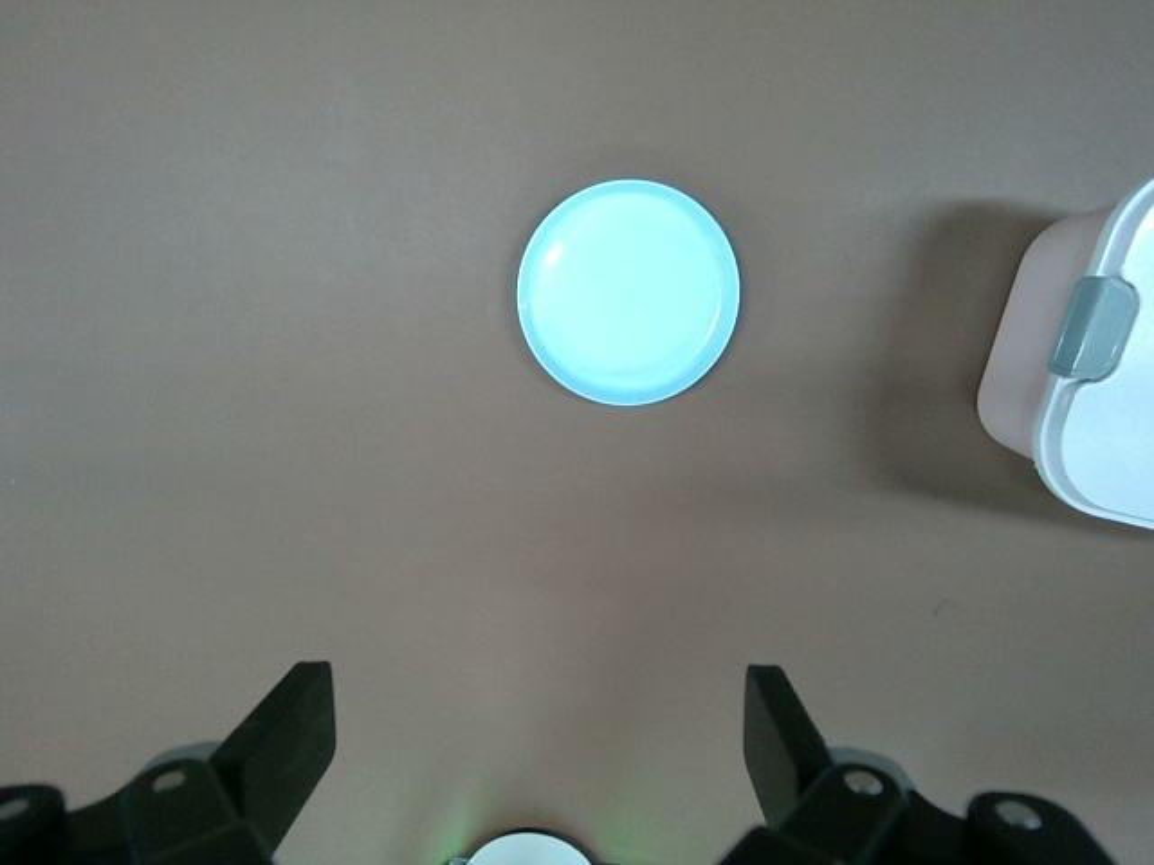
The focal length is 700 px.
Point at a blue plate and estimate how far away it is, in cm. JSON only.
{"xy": [626, 283], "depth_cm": 59.3}
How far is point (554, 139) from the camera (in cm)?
57.7
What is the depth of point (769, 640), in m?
0.667
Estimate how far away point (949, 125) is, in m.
0.564
